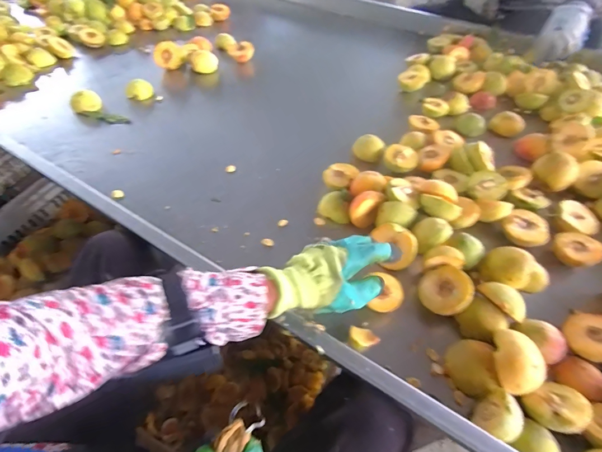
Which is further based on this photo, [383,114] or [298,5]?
[298,5]

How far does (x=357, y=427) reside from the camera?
341 mm

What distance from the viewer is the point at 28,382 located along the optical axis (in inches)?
8.98

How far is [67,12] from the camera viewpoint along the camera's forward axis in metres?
1.00

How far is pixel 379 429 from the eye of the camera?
34.3cm

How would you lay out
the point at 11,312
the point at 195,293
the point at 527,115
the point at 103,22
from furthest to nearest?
the point at 103,22
the point at 527,115
the point at 195,293
the point at 11,312

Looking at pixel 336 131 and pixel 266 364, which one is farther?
pixel 336 131

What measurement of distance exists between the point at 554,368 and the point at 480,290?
12.4cm

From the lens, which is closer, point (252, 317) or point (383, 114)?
point (252, 317)

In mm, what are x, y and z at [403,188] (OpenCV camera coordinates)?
(165, -60, 535)

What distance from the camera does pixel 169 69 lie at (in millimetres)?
879

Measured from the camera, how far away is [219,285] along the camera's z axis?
0.33 m

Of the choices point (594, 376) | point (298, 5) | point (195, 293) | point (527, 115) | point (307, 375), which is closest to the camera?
point (195, 293)

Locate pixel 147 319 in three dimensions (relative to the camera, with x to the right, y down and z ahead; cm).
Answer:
(-13.2, 8.1, 28.9)

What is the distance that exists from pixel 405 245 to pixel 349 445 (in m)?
0.27

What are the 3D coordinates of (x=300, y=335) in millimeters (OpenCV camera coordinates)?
(-1, 128, 391)

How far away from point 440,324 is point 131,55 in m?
1.02

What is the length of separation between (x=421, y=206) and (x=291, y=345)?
1.124 ft

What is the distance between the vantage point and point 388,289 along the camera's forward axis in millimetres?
459

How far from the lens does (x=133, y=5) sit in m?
1.03

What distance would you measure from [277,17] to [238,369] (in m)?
1.13

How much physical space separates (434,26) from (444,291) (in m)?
1.04

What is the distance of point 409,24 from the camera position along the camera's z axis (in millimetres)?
1153
